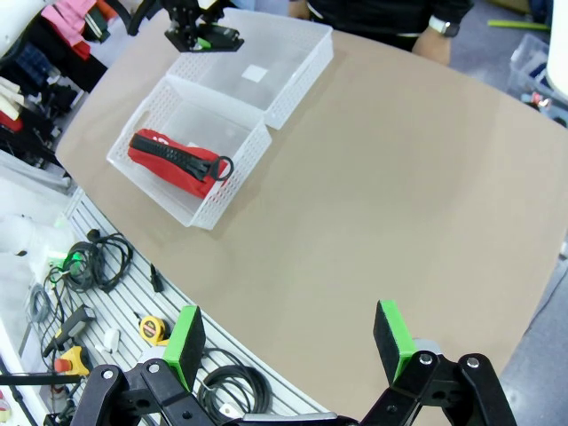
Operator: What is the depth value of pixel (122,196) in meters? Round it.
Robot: 0.64
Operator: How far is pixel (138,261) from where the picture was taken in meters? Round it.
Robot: 0.75
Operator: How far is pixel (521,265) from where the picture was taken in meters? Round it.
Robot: 0.38
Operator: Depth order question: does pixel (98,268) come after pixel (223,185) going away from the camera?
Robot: Yes
